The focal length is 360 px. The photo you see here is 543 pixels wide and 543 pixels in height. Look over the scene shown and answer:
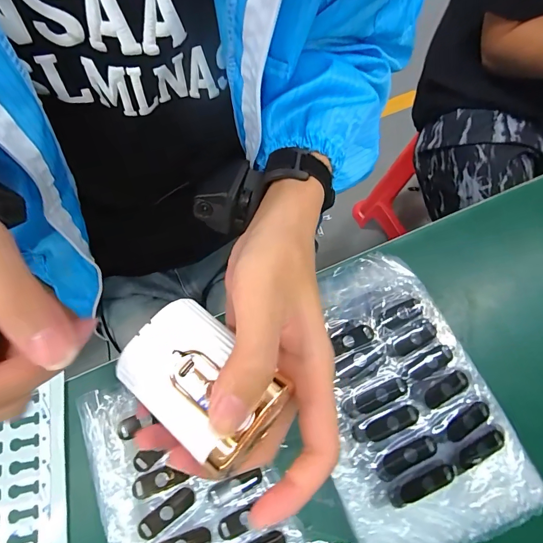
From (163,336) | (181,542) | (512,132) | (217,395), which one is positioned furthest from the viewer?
(512,132)

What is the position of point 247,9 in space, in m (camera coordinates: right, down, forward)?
(-0.012, -0.128, 0.175)

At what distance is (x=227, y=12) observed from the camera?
0.608 ft

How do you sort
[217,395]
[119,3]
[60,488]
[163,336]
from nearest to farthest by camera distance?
[217,395]
[163,336]
[119,3]
[60,488]

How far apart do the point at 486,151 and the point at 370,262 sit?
1.284 ft

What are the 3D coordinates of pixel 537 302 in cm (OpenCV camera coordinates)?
(24.3, 2.9, 32.7)

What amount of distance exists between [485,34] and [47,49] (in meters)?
0.574

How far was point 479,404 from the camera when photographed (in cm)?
26.3

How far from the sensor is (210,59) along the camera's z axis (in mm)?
242

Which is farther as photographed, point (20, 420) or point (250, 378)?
point (20, 420)

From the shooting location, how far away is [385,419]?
10.07 inches

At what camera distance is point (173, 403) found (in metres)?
0.164

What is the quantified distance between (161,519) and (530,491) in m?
0.258

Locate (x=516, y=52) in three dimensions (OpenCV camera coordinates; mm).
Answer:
(324, -289, 471)

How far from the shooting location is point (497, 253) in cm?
34.2

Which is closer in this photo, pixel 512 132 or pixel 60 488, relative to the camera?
pixel 60 488

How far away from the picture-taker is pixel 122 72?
0.230 m

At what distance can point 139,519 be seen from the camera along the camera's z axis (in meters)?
0.245

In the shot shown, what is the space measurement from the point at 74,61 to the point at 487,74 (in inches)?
23.29

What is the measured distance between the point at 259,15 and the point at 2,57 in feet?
0.475

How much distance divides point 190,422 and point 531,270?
33.8 centimetres

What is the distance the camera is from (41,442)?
27.9 centimetres

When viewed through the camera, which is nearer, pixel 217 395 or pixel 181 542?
pixel 217 395
